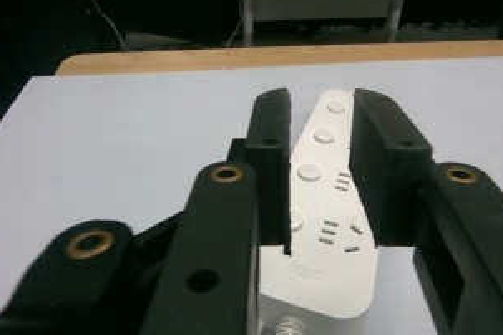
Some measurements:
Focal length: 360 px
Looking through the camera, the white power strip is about 17.5 centimeters away.
